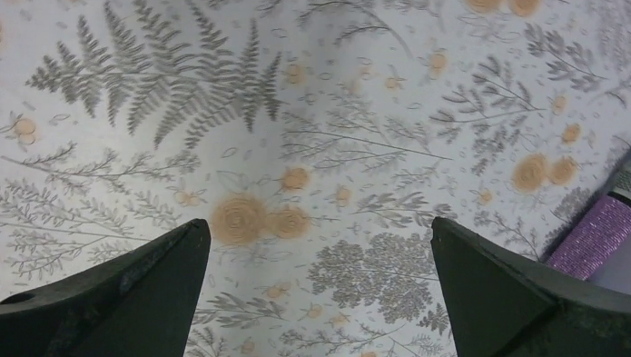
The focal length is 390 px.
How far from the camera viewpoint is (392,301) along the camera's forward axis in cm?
38.7

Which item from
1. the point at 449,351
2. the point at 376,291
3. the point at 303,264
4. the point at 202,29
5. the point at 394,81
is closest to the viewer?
the point at 202,29

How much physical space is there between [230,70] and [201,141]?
5.4cm

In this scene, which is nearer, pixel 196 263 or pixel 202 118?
pixel 196 263

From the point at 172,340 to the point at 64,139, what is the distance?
20.4 centimetres

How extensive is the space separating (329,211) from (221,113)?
0.119 m

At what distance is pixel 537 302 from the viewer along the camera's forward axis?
0.075m

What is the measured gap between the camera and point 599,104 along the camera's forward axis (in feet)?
1.218

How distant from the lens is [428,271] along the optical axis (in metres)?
0.386

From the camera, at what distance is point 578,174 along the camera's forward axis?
0.396 m

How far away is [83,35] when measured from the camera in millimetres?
242

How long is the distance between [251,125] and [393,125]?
115mm

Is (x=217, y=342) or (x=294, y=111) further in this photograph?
(x=217, y=342)

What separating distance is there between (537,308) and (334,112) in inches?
9.51

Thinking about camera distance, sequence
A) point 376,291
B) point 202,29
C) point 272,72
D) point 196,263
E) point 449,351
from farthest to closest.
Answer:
point 449,351
point 376,291
point 272,72
point 202,29
point 196,263

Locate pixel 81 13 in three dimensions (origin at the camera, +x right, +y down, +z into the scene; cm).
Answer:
(-14.2, -10.0, 23.7)

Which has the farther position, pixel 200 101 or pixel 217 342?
pixel 217 342

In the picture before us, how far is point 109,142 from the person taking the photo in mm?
267

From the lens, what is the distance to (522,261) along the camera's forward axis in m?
0.098

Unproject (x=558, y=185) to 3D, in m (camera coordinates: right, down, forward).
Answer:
(0.248, 0.007, 0.394)

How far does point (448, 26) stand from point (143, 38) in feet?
0.725

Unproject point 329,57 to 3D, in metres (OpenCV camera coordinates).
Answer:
(0.010, -0.088, 0.287)

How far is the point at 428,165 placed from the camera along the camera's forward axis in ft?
1.124
